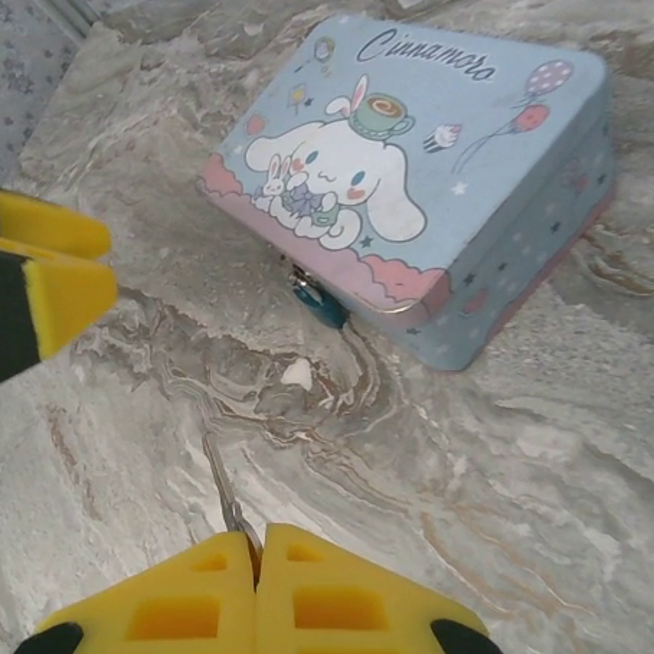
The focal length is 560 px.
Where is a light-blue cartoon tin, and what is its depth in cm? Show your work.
Pixel: (424, 166)
Endpoints: (305, 300), (523, 43)
Span in the image = sqrt((523 - 305)^2 + (300 - 43)^2) = 337 px
Physical span: about 15.4 cm
Distance = focal length * physical span / span in the image = 560 * 15.4 / 337 = 25.6 cm
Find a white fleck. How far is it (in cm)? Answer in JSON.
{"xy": [298, 373], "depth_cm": 32.4}
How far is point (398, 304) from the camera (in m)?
0.219
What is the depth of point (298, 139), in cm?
29.2
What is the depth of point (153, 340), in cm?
41.0
